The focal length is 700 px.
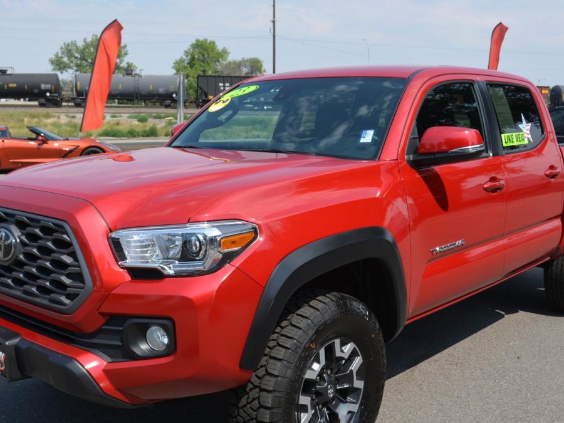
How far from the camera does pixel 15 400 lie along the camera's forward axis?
4.14 m

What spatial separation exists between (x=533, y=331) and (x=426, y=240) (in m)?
2.14

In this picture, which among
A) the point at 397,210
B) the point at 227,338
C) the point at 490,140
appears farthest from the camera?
the point at 490,140

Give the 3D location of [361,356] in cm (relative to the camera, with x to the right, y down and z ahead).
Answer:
(38, 69, 333)

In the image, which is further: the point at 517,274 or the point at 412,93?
the point at 517,274

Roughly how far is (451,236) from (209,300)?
1.79 m

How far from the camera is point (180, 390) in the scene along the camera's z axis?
2.84 meters

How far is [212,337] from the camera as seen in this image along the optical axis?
108 inches

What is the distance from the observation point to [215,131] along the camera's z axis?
456 centimetres

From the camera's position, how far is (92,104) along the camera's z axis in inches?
818

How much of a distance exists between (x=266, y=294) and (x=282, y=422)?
56cm

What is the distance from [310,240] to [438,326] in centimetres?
281

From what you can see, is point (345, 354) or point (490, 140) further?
point (490, 140)

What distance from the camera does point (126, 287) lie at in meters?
2.75

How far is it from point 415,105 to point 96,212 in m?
1.93

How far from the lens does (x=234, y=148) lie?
422 centimetres

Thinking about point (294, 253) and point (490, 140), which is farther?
point (490, 140)

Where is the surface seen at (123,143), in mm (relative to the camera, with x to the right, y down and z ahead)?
(-6168, -2654, 27204)

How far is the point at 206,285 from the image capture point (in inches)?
107

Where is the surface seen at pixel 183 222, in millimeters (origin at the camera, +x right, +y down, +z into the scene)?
(-390, 44, 2770)

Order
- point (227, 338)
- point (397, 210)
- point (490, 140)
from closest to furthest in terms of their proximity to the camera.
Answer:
point (227, 338)
point (397, 210)
point (490, 140)

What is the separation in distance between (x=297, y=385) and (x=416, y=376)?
68.7 inches

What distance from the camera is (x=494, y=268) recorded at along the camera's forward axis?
14.7ft
